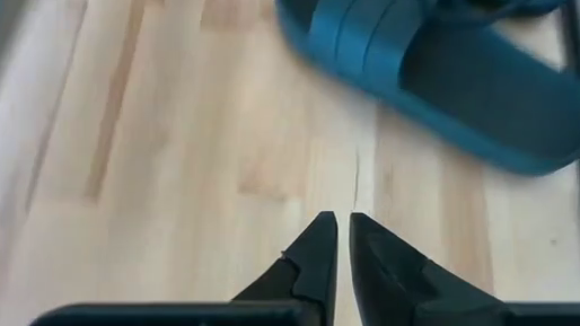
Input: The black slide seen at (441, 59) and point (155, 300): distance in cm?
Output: 23.3
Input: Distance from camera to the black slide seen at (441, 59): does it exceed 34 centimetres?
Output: no
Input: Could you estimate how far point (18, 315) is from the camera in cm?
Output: 21.6
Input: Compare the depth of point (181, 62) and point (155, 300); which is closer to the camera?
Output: point (155, 300)
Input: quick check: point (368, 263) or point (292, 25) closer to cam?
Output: point (368, 263)
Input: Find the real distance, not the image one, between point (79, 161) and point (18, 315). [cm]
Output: 9.4
